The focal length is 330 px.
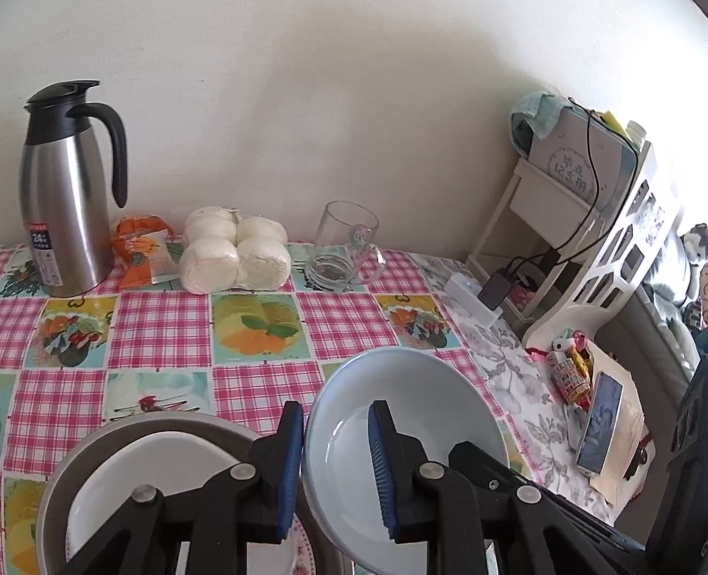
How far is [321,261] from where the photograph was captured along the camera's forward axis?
0.464 m

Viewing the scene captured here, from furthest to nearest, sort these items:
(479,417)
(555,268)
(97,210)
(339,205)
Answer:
1. (555,268)
2. (339,205)
3. (97,210)
4. (479,417)

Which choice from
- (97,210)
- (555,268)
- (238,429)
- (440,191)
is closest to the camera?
(238,429)

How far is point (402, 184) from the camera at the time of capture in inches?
23.76

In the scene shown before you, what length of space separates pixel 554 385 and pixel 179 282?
0.669 meters

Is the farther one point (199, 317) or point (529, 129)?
point (529, 129)

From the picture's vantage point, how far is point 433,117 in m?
0.527

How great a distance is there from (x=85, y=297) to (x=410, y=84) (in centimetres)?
59.2

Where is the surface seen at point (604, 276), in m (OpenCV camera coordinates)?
(0.567, -0.046, 0.575)

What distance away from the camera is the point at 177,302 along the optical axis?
37.0cm

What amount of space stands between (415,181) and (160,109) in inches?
18.44

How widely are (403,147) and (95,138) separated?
0.490 m

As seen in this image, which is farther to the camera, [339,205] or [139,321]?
[339,205]

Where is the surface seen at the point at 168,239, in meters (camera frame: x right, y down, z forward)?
(-0.262, -0.076, 0.407)

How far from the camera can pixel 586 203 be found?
1.601 ft

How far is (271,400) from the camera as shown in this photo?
315 millimetres

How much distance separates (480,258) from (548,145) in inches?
13.26

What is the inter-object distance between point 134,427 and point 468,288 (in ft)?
1.810

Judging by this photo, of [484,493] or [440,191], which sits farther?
[440,191]

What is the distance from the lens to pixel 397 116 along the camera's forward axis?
1.669 ft

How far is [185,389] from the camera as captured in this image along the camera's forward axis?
0.288 metres

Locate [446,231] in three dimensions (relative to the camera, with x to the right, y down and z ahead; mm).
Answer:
(210, -131, 716)

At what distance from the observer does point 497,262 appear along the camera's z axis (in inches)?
31.21
